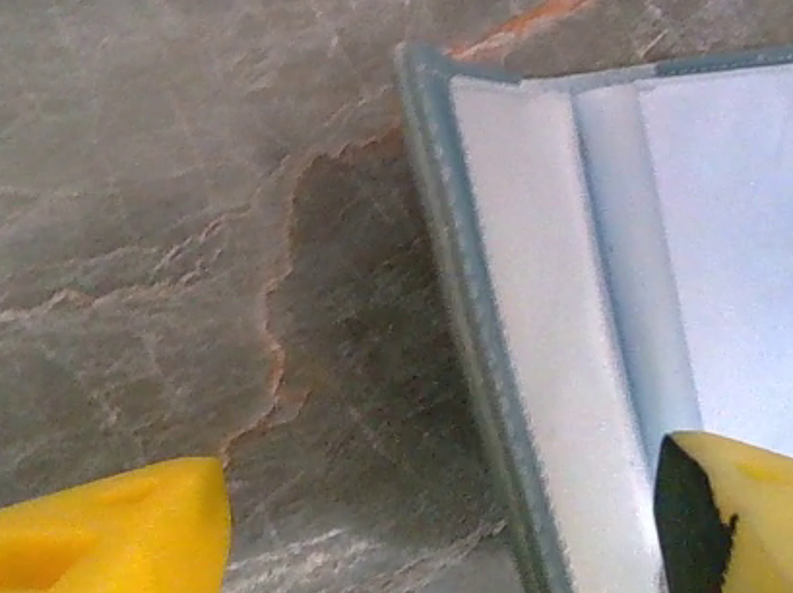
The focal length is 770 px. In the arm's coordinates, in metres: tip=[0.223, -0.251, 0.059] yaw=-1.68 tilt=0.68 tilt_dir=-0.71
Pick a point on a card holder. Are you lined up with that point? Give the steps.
Card holder: pixel (731, 287)
Spot straight below the gripper: (331, 407)
Error right in the picture ≈ 0.088 m
Error up in the picture ≈ 0.020 m
Picture right, in the arm's axes = (cos(yaw), sin(yaw)) = (cos(-1.68), sin(-1.68)) = (-0.109, -0.994)
Picture up, in the arm's axes = (-sin(yaw), cos(yaw)) = (0.994, -0.109)
Move = error right × picture right + error up × picture up = 0.088 × (-0.109, -0.994) + 0.020 × (0.994, -0.109) = (0.010, -0.090) m
Goal = tip + move = (0.223, -0.251) + (0.010, -0.090) = (0.233, -0.341) m
Distance to move = √(0.010² + (-0.090)²) = 0.091 m
Lined up (within 0.02 m)? 0.091 ≥ 0.02, so no
